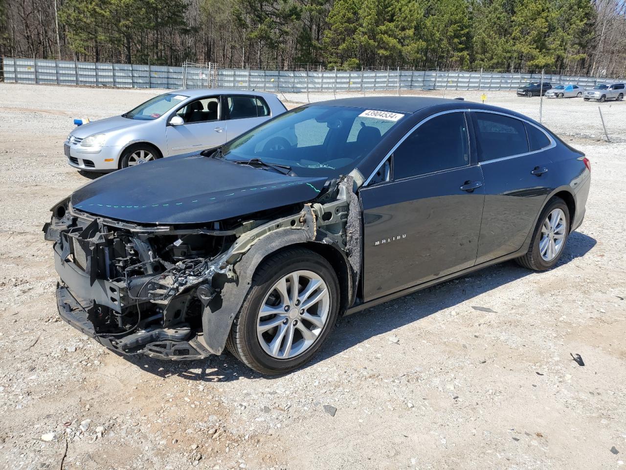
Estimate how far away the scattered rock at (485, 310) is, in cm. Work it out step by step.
Edge pixels: (471, 307), (496, 311)
True size: about 21.9 cm
Size in pixels = sqrt((496 - 471)^2 + (311 - 307)^2) = 25 px
Focal length: about 520 px
Distance from the camera = focal length * true size / size in pixels = 520 * 21.9 / 25 = 455.5 cm
